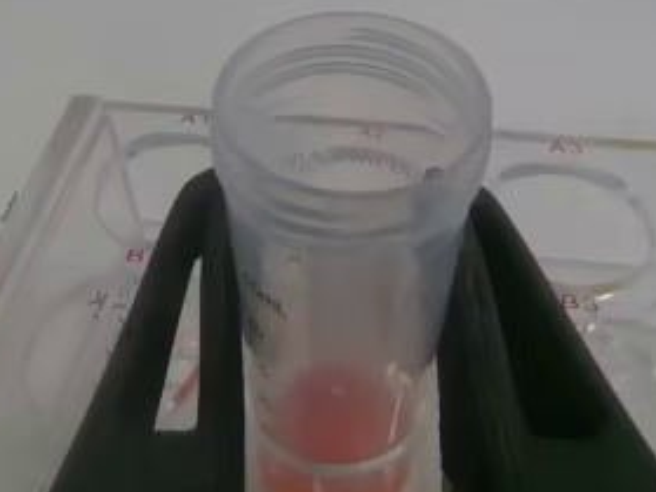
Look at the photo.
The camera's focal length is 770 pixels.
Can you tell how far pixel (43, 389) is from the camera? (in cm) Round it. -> 20 centimeters
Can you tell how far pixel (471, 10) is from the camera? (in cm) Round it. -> 30 centimeters
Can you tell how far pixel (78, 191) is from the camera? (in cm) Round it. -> 25 centimeters
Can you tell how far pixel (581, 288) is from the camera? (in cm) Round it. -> 22 centimeters
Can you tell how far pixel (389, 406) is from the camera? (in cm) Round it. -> 12 centimeters
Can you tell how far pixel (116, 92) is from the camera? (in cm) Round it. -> 28 centimeters
